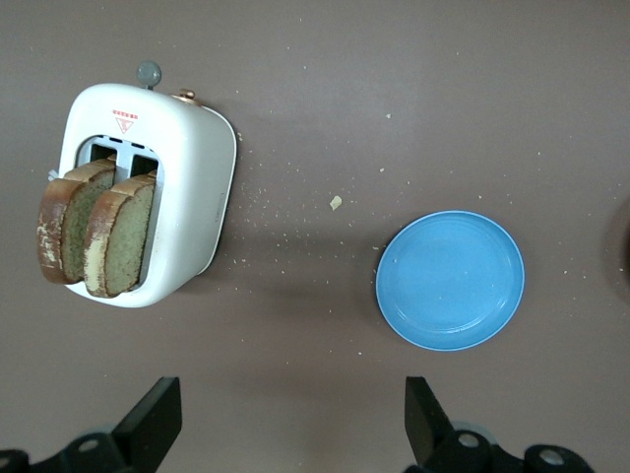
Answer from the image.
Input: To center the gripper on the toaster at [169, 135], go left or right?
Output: Left.
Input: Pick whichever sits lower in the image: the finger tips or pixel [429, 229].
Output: The finger tips.
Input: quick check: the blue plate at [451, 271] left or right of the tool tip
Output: Right.
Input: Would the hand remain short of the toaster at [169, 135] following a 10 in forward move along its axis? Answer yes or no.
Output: No.
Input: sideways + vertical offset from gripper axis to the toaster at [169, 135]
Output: Left by 5.1 in, up by 5.6 in.
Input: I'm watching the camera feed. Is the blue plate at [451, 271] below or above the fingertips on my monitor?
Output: Above.
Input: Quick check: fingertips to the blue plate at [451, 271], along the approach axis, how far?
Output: Roughly 14.2 in.
